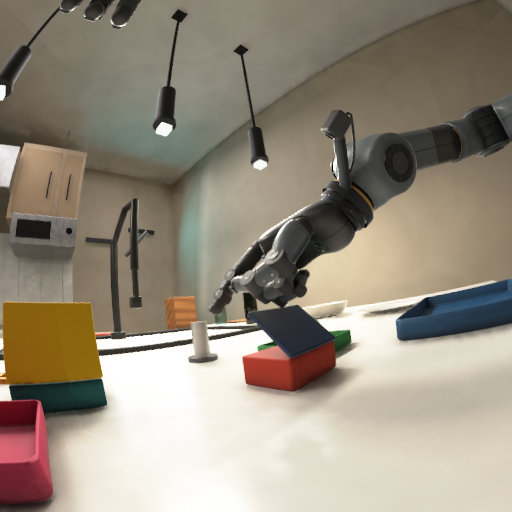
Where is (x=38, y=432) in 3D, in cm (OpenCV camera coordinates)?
(-12.0, 9.8, 8.1)

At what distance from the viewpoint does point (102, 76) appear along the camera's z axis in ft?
5.790

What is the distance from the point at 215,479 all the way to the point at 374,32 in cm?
292.1

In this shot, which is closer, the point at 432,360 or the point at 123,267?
the point at 432,360

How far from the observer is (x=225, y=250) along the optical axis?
10.070 feet

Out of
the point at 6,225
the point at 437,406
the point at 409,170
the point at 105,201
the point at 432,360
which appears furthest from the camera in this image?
the point at 105,201

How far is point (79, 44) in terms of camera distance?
51.58 inches

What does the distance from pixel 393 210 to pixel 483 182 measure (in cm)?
73.5

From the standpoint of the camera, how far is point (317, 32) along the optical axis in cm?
167.0

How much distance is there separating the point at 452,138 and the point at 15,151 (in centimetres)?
327.2

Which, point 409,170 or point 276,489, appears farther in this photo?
point 409,170

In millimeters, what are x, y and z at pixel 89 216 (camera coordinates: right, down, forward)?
(-2374, -563, 3113)

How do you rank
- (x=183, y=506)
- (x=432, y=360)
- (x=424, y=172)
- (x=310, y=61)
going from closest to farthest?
(x=183, y=506), (x=432, y=360), (x=424, y=172), (x=310, y=61)

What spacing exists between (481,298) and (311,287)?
5.711ft

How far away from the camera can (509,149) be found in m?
1.033

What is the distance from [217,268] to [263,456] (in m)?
3.087

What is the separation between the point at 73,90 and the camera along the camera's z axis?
1.784 meters

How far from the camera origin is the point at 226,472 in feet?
0.332

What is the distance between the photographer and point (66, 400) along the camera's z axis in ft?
0.552

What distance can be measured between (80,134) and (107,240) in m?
1.516

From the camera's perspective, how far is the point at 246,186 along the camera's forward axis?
9.406 feet

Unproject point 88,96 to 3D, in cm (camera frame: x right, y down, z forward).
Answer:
(-176.8, -168.3, 194.3)

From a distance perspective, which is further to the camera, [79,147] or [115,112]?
[79,147]
